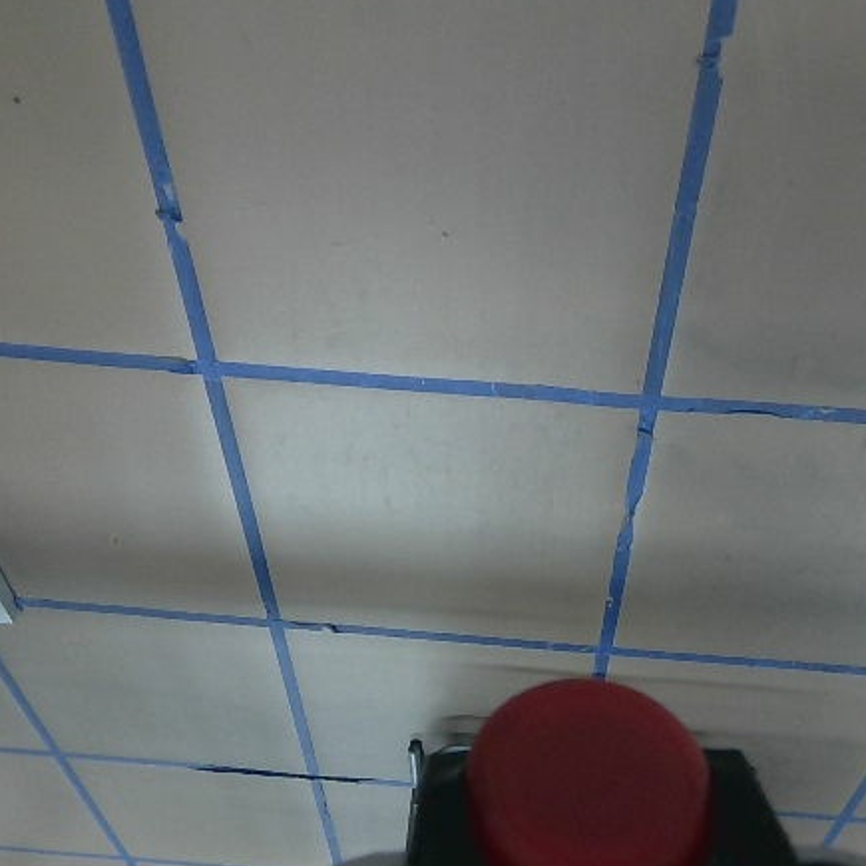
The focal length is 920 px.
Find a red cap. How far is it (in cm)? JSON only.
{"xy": [588, 779], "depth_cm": 13.5}
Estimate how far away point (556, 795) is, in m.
0.133
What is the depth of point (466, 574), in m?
0.613
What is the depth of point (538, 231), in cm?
42.8
